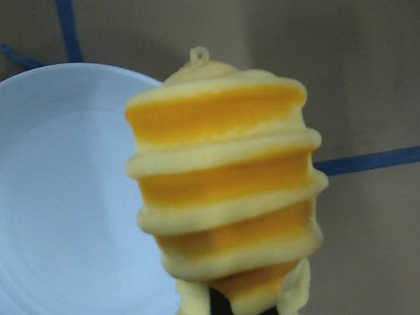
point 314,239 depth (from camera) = 13.2 cm.
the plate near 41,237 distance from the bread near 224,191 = 19.4 cm.
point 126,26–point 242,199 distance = 16.7 cm.
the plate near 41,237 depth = 27.5 cm.
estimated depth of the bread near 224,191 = 12.3 cm.
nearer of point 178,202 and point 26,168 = Point 178,202.
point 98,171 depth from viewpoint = 26.5 cm.
